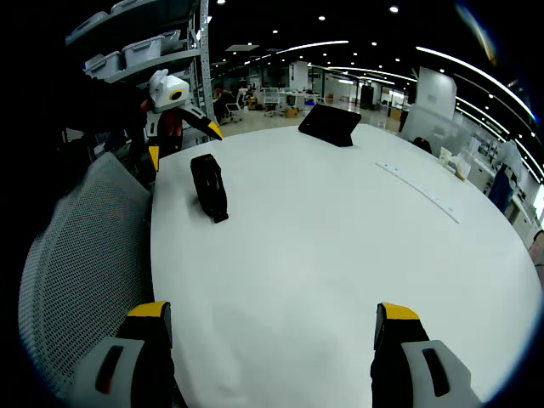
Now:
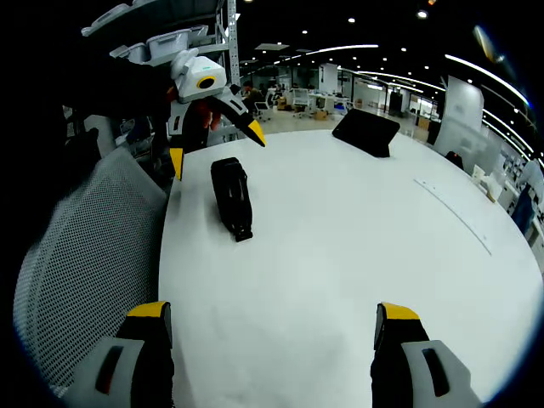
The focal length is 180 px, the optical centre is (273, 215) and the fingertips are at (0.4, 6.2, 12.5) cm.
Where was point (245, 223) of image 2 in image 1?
[222, 207]
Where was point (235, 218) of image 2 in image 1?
[213, 204]
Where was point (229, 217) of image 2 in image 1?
[207, 203]
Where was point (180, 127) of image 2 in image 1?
[155, 131]
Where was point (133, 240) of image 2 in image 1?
[125, 235]
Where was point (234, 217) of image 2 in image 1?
[211, 203]
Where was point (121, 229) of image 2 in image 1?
[114, 225]
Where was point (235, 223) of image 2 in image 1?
[212, 207]
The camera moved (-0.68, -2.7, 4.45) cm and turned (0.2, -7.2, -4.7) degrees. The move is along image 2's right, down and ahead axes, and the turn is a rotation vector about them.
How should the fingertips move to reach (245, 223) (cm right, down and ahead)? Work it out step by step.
Match in image 1: (222, 207)
Lens distortion: small
Without the rotation = (222, 207) rotated by (-0.2, 7.2, 4.7) degrees = (246, 205)
Shift in y = 205 − 223 = -18 px
Pixels from centre = 205 − 215 = -10 px
Depth = (focal length × move down − pixels from centre × move ahead) ÷ shift = (180 × (-2.7) − (-10) × 4.45) ÷ (-18) = (-486 − (-44.5)) ÷ (-18) = -441.5 ÷ (-18) = 24.5 cm
Right of the camera = (x − centre x) × depth ÷ focal length = (245 − 273) × 24.5 ÷ 180 = -3.8 cm
Down from the camera = (y − centre y) × depth ÷ focal length = (223 − 215) × 24.5 ÷ 180 = 1.1 cm
Offset = (right, down, depth) − fingertips = (-3.8, 1.1, 24.5) − (0.4, 6.2, 12.5) = (-4.2, -5.1, 12.0) cm
If I closed now, would that point be between the fingertips? no
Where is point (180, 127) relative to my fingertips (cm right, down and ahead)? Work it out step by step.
Match in image 1: (155, 131)
Lens distortion: too large to triangulate
Depth ≈ 22.5 cm
Right of the camera ≈ -14.2 cm
Down from the camera ≈ -13.5 cm
Offset = (right, down, depth) − fingertips = (-14.2, -13.5, 22.5) − (0.4, 6.2, 12.5) = (-14.6, -19.7, 10.0) cm
If I closed now, would that point be between the fingertips? no
